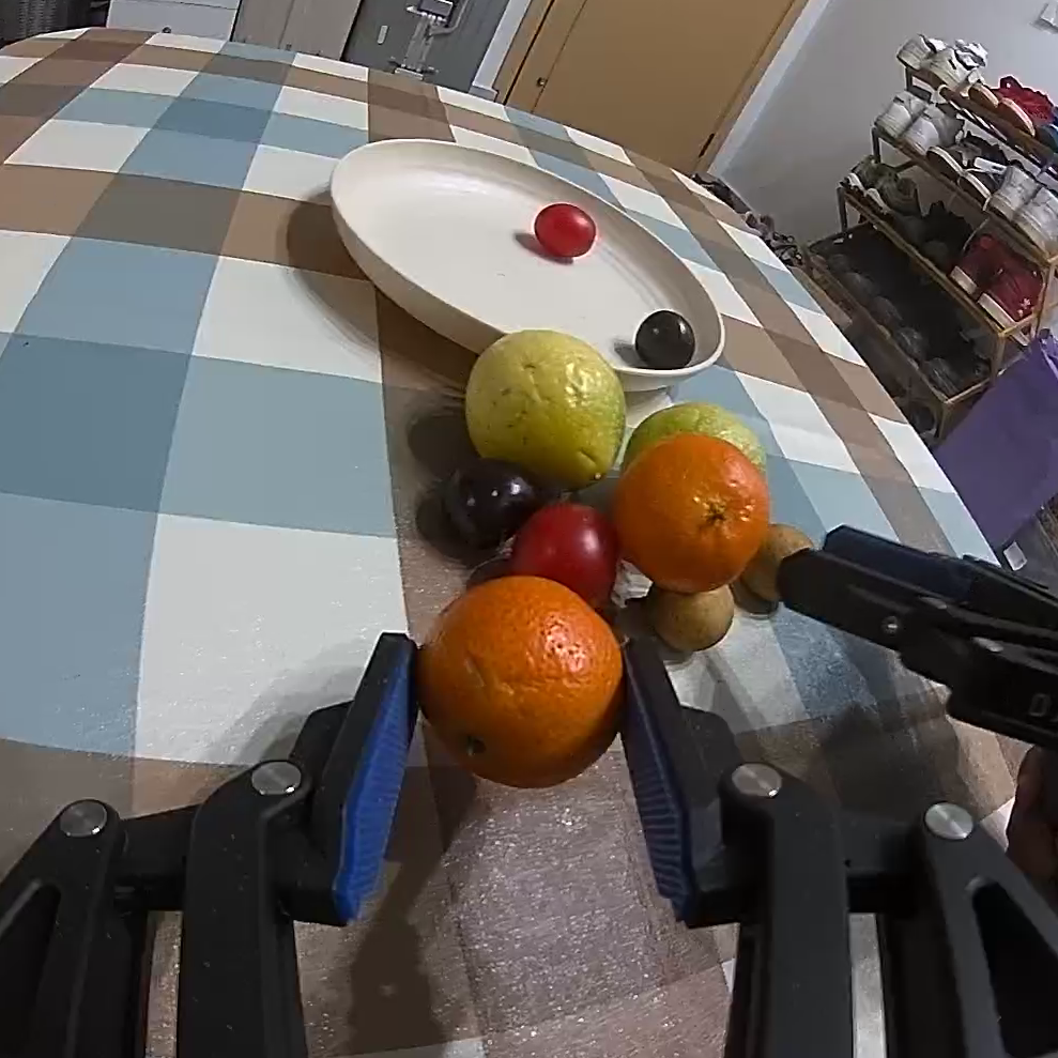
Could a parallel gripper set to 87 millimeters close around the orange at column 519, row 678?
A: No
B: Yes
B

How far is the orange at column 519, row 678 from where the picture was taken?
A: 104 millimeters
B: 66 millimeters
A

